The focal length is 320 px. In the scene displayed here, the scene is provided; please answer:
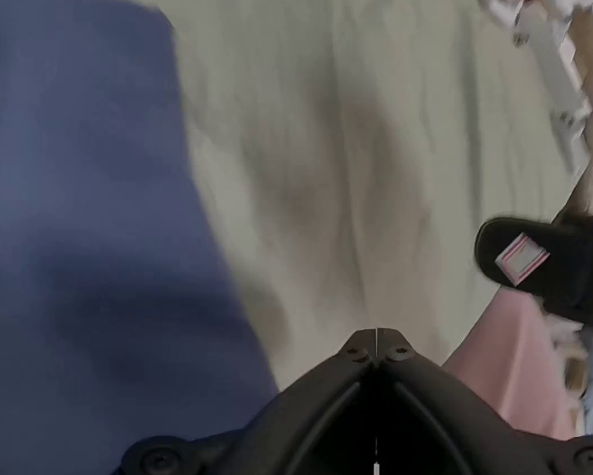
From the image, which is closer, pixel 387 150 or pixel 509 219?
pixel 509 219

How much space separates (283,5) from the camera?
148mm

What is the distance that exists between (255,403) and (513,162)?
0.331 meters

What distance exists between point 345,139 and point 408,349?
0.112 m

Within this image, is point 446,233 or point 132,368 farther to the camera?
point 446,233

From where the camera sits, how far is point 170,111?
114mm

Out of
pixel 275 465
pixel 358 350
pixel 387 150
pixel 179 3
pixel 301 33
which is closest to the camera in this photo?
pixel 275 465

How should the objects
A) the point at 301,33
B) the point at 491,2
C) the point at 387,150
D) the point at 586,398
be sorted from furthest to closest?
the point at 586,398 → the point at 491,2 → the point at 387,150 → the point at 301,33

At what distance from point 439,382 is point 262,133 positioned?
11.8 centimetres

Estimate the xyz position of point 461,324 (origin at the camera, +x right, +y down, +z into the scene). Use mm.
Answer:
(111, 64, 195)

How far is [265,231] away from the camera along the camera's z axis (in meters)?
0.133

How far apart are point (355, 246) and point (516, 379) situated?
17.6 cm

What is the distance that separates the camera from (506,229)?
0.126m

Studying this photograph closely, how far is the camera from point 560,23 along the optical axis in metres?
0.440

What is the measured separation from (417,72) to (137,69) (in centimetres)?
19.2

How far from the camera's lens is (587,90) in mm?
624

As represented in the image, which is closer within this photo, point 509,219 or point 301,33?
point 509,219

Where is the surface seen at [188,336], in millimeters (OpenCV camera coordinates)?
(-39, 35, 108)

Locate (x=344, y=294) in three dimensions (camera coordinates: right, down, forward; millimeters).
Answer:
(22, 28, 149)

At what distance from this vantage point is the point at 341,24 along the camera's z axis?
0.169 metres

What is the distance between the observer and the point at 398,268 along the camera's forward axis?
0.169 metres

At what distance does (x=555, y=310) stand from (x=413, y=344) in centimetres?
8.2

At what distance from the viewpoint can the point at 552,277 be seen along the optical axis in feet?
0.359
